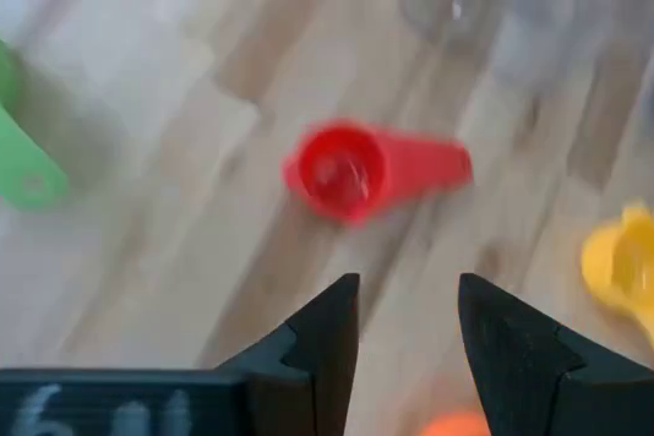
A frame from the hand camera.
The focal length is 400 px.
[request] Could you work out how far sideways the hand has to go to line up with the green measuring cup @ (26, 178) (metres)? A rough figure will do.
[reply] left: 0.20 m
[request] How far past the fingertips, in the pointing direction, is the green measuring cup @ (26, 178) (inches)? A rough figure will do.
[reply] 4 in
